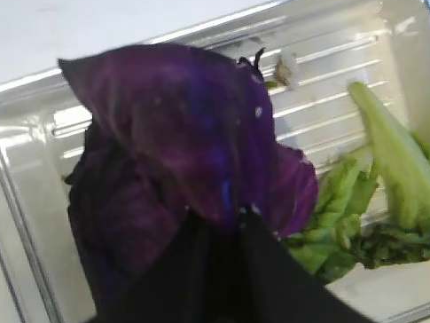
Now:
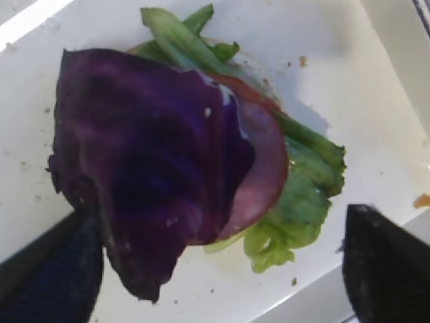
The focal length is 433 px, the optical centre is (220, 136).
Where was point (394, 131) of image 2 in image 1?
out of view
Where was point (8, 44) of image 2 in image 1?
out of view
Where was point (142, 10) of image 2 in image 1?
out of view
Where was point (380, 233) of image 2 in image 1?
on the gripper
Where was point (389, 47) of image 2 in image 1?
out of view
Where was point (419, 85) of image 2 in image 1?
out of view
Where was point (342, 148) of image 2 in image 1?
out of view
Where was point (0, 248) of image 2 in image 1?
out of view
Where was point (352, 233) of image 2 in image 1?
on the gripper
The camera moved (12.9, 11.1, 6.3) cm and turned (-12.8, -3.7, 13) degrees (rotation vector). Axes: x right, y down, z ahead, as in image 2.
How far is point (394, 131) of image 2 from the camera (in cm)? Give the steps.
In image 1: out of view, so can't triangulate
Depth by eye: about 20.9 cm
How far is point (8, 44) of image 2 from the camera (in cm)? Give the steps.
In image 1: out of view, so can't triangulate
Depth by eye: about 17.6 cm
